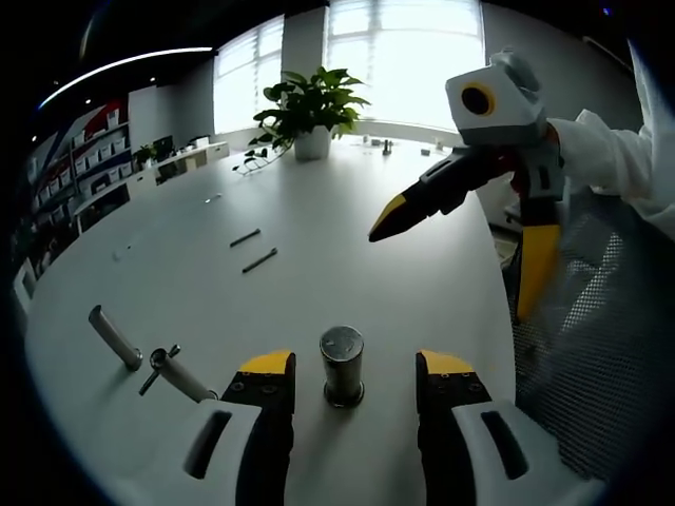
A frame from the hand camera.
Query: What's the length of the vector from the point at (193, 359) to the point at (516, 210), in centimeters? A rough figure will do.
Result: Roughly 189 centimeters in a straight line.
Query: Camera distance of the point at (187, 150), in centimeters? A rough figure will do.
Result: About 247 centimeters.
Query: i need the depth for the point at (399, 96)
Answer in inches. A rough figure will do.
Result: 73 inches, roughly.
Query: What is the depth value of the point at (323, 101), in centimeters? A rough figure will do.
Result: About 63 centimeters from the camera.
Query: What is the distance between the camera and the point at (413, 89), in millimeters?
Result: Maybe 1741 millimeters.
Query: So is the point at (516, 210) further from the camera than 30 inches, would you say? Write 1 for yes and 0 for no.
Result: 1
